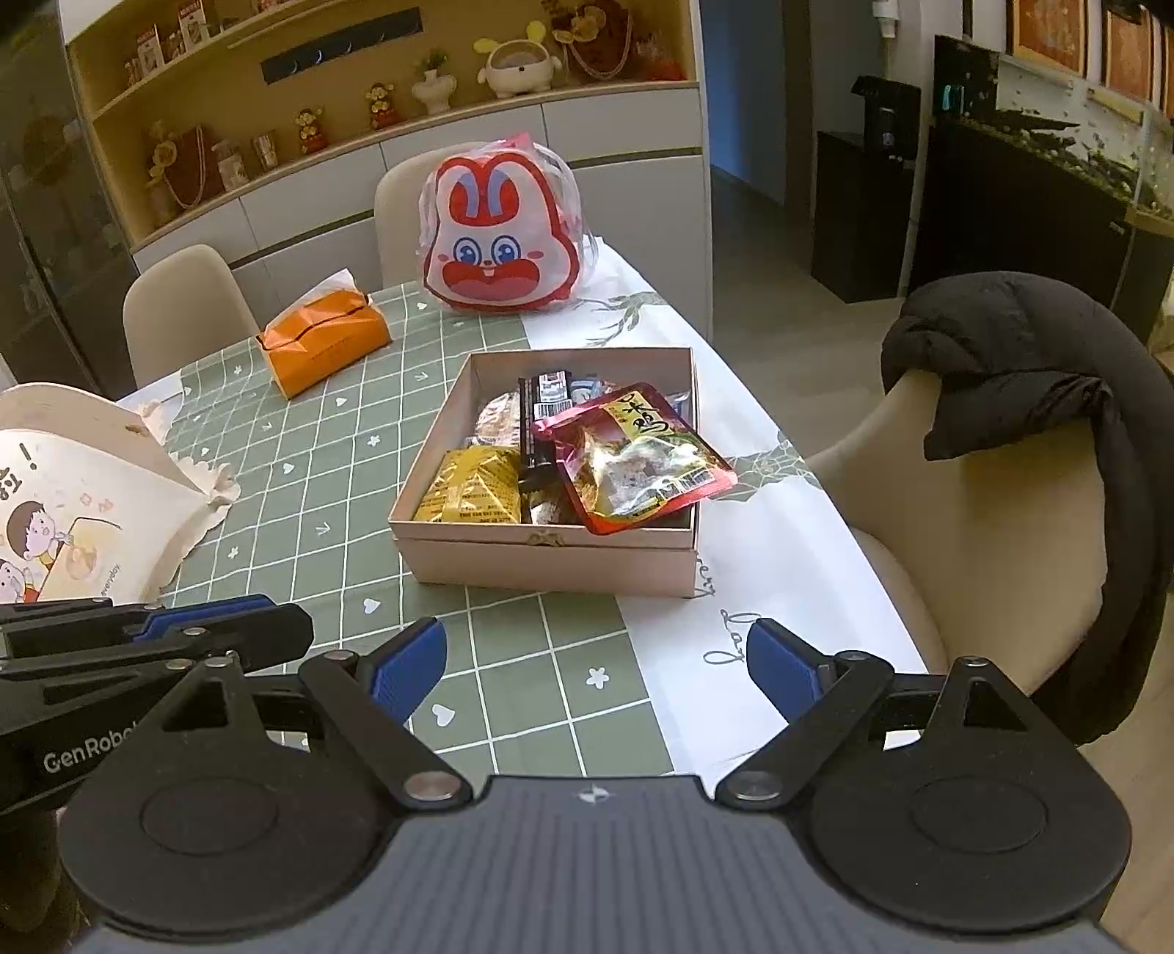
A gripper closing on the red snack packet at <632, 459> needs an opening of about 4 inches.
From the open pink cardboard box at <551, 562> to the yellow packet at <474, 488> it is 3 inches.
Measured point to point, the rabbit-face bag at <503, 235> and the black jacket at <1028, 411> are 24 inches apart.
Comparing the black bar and the orange tissue box at <323, 341>, the more distant object is the orange tissue box.
